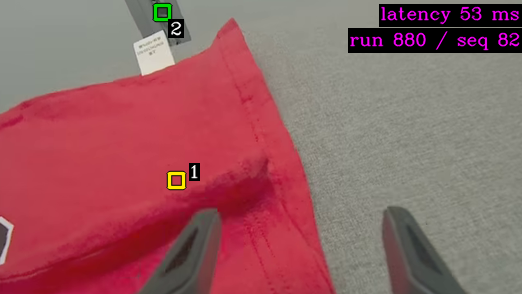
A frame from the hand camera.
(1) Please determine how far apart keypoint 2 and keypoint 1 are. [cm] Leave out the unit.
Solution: 53.5
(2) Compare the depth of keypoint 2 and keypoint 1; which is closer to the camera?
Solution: keypoint 1
